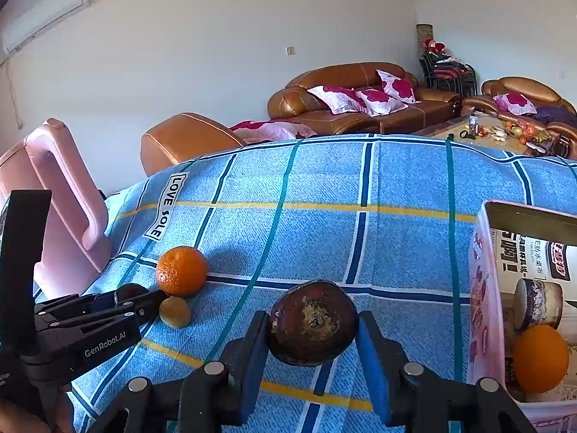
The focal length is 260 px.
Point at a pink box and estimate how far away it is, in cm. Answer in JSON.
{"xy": [527, 220], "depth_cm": 15.7}
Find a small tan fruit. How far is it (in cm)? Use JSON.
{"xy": [174, 311], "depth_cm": 17.6}
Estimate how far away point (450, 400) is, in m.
0.06
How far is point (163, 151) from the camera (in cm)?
91.4
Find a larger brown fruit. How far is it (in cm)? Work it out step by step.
Position in the image: (313, 321)
Endpoints: (310, 366), (316, 280)
Span in pixels = sqrt((316 - 310)^2 + (366 - 280)^2) = 86 px
Actual span: about 3.8 cm
Depth = focal length * actual span / span in pixels = 260 * 3.8 / 86 = 11.5 cm
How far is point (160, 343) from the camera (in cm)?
17.5
